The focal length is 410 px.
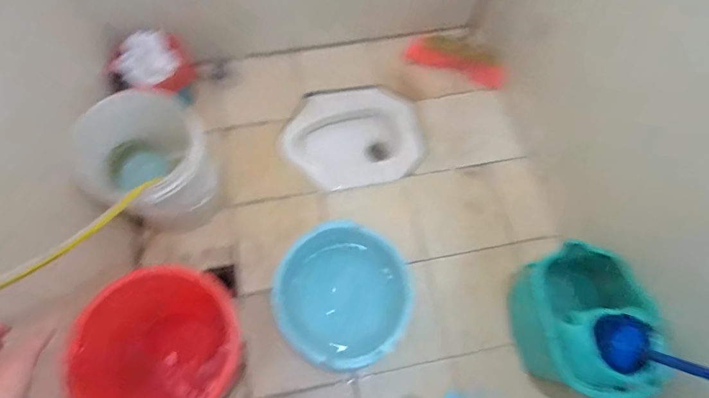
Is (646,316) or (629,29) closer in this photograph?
(646,316)

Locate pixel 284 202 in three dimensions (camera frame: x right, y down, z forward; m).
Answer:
(-0.243, 0.012, 1.411)

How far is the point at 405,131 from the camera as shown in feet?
4.933

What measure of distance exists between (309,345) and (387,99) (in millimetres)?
901

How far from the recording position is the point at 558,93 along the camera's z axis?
4.465 ft

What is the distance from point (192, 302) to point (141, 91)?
0.642m

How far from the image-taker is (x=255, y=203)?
1384mm

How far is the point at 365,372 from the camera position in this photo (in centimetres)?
120.9

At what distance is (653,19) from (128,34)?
156.0cm

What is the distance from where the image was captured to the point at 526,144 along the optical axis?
4.766 ft

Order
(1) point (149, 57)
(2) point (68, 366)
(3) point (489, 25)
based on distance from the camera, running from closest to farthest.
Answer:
(2) point (68, 366) < (1) point (149, 57) < (3) point (489, 25)

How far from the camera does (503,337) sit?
1.286 m

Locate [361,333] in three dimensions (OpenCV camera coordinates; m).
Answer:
(0.020, 0.366, 1.112)

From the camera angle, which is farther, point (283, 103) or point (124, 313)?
point (283, 103)

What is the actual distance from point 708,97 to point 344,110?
1063 mm

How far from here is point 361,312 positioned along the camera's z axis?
1.134m

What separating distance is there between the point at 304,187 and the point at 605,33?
41.55 inches

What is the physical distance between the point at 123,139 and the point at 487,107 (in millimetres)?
1237

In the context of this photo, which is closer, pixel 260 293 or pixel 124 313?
pixel 124 313

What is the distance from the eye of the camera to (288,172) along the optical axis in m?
1.410

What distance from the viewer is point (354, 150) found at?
1.553 metres

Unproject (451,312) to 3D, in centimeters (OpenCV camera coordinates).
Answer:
(32.1, 37.7, 134.9)

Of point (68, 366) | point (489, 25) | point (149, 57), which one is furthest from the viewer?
point (489, 25)
